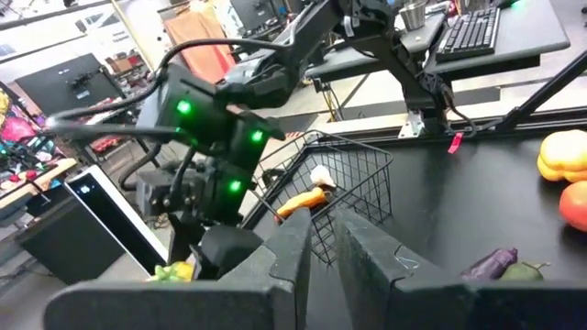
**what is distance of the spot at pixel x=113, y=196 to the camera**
approximately 160 cm

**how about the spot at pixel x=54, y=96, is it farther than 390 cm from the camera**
no

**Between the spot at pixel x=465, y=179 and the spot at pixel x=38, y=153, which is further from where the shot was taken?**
the spot at pixel x=38, y=153

